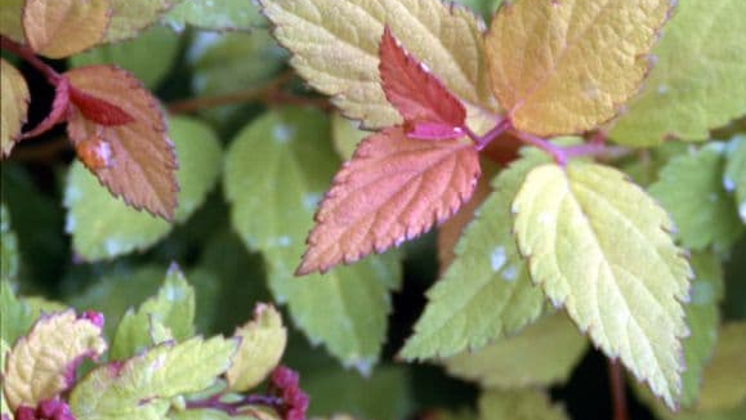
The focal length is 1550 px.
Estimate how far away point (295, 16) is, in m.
0.221
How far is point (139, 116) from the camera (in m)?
0.230
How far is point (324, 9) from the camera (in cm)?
22.2
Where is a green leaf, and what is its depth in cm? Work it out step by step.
Pixel: (284, 224)
Opposite edges: (253, 121), (366, 369)
Apparent size = √((366 - 253)² + (369 - 121)²) = 273 px
Physical size ≈ 4.9 cm
Depth = focal length · physical size / apparent size = 1550 · 4.9 / 273 = 27.8 cm
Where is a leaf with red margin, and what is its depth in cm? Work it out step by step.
Pixel: (389, 196)
Opposite edges: (296, 272), (472, 143)
Apparent size = √((472 - 296)² + (272 - 143)²) = 218 px
Physical size ≈ 3.0 cm
Depth = focal length · physical size / apparent size = 1550 · 3.0 / 218 = 21.3 cm
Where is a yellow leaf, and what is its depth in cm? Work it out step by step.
Pixel: (607, 266)
Opposite edges: (543, 165), (679, 397)
Apparent size = √((679 - 543)² + (397 - 165)²) = 269 px
Physical size ≈ 3.9 cm
Depth = focal length · physical size / apparent size = 1550 · 3.9 / 269 = 22.5 cm
